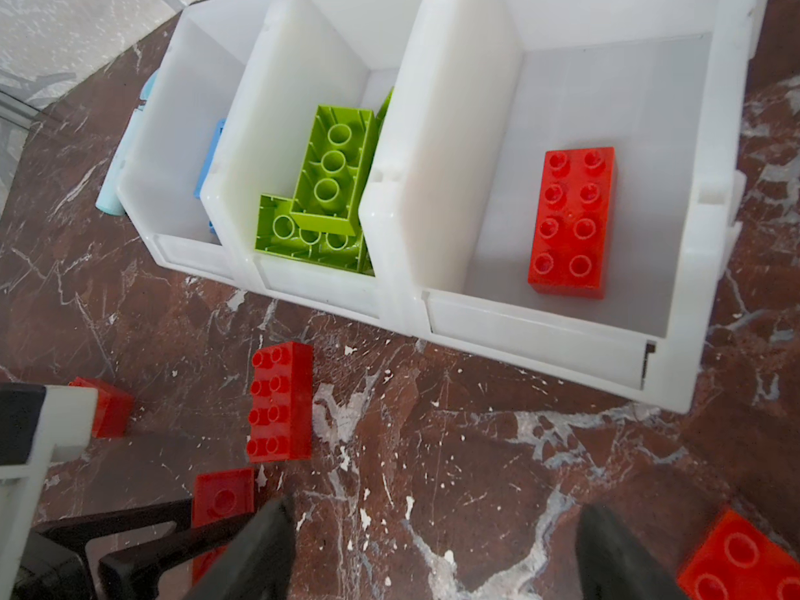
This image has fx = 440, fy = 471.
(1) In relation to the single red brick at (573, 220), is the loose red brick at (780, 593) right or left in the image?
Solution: right
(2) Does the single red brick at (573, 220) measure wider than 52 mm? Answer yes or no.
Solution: no
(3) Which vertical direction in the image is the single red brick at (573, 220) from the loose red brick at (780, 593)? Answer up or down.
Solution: up
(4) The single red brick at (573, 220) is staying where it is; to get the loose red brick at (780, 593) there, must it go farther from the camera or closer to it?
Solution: farther
